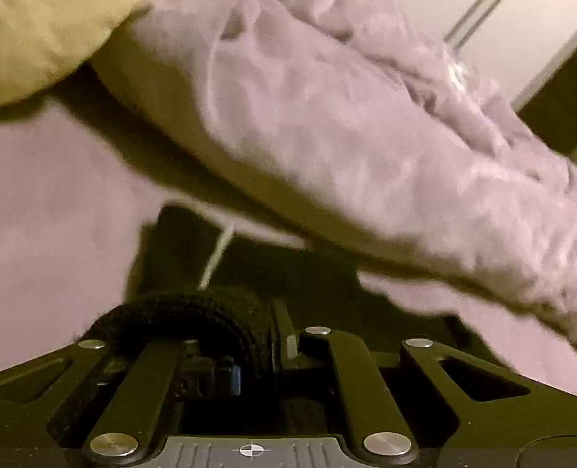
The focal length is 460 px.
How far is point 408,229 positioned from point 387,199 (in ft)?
0.13

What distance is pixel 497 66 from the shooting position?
190.5cm

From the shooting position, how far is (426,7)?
1779 mm

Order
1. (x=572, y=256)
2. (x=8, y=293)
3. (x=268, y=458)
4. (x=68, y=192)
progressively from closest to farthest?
(x=268, y=458) < (x=8, y=293) < (x=68, y=192) < (x=572, y=256)

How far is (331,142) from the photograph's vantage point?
1.300 ft

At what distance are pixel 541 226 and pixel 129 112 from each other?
1.710ft

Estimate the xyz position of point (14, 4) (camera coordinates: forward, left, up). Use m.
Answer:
(0.247, 0.185, 0.155)

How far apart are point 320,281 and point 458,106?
547 mm

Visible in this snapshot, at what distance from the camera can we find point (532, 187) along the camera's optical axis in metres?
0.59

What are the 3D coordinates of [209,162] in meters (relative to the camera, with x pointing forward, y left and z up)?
(0.375, 0.065, 0.059)

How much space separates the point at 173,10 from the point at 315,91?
0.498 ft

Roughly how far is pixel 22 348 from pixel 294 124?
0.883ft

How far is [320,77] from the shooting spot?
0.43 metres

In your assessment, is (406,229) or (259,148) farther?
(406,229)

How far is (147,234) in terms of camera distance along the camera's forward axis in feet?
1.07

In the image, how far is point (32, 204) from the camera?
0.911ft

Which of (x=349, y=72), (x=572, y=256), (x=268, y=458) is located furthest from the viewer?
(x=572, y=256)

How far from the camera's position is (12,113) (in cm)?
31.0

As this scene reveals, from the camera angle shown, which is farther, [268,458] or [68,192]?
[68,192]

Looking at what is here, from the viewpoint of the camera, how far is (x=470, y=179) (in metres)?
0.49

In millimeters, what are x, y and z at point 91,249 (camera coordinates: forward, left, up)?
(288, 130, -12)

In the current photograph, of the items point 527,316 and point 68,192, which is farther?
point 527,316

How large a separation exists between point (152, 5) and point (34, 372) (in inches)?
12.36
